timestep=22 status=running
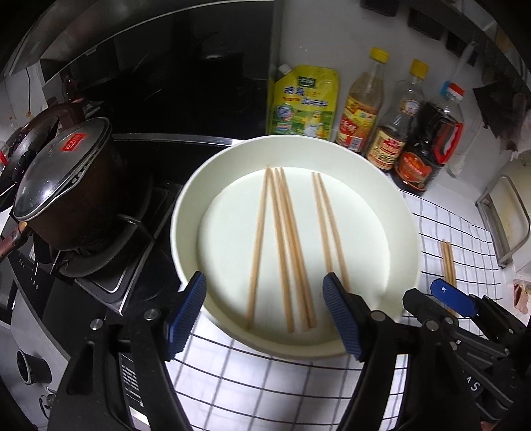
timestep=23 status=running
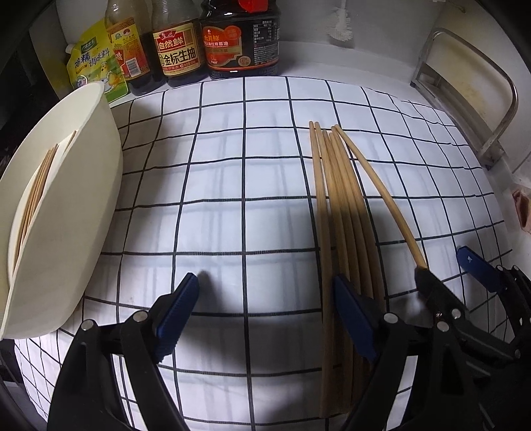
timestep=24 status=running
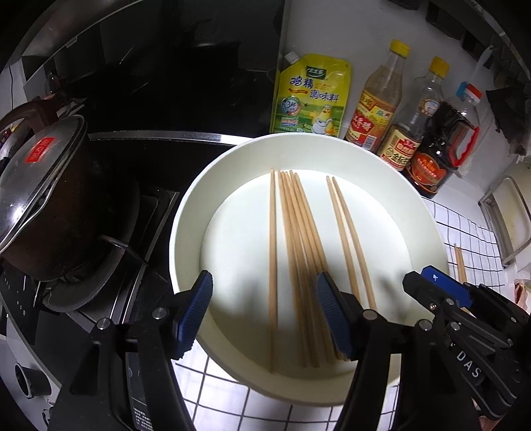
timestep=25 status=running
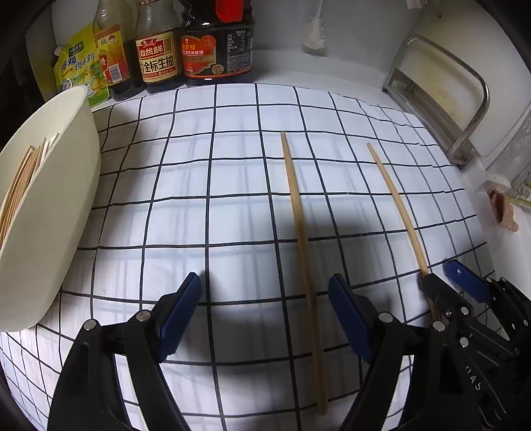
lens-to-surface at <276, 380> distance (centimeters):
10
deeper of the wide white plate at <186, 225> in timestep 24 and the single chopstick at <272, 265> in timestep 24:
single chopstick
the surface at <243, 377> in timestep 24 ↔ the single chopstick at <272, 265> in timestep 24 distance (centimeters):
12
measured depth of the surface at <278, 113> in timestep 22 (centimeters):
37
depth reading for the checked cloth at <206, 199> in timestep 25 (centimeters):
15
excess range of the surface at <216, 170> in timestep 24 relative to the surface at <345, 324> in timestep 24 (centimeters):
13
